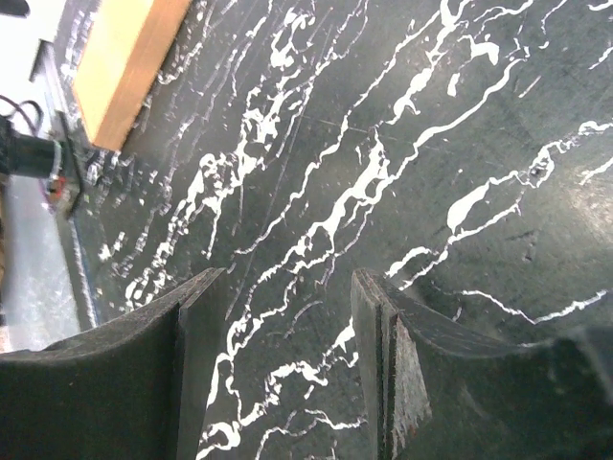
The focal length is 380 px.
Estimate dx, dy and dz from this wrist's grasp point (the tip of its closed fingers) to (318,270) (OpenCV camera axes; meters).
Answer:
(0.015, 0.007, 0.094)

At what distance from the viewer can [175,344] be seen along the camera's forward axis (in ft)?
0.323

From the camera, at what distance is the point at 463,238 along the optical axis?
0.185 m

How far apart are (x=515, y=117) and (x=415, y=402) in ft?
0.488

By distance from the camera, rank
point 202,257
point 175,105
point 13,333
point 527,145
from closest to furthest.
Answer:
point 527,145
point 202,257
point 175,105
point 13,333

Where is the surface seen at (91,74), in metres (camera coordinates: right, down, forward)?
(-0.261, -0.193, 0.451)

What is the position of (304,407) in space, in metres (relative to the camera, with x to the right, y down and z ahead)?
(-0.002, 0.113, 0.243)

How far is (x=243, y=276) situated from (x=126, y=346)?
21.8 cm

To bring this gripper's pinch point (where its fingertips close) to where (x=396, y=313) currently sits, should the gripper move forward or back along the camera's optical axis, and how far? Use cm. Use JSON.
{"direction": "back", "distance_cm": 5.3}

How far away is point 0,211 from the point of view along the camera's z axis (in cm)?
83.4

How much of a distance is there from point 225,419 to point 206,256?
13.2 centimetres

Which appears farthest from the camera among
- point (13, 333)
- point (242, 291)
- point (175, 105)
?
point (13, 333)

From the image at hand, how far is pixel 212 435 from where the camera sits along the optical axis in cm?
30.3

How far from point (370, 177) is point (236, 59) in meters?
0.176

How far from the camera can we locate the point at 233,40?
0.321 metres

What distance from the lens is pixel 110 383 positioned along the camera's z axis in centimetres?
6.5

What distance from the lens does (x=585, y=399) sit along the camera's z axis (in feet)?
0.122

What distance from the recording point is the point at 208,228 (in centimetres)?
32.6

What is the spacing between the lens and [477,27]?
0.188 metres

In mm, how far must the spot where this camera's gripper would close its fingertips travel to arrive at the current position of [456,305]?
91

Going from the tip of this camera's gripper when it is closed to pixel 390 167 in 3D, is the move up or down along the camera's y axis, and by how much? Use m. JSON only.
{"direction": "up", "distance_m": 0.055}

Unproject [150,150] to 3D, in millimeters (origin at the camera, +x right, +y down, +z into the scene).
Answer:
(-169, -89, 404)

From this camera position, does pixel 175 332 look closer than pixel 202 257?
Yes

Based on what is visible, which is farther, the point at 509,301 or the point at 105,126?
the point at 105,126

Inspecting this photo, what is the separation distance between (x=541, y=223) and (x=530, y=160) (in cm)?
2.9

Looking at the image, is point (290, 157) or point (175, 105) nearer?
point (290, 157)

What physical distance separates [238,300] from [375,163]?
150 mm
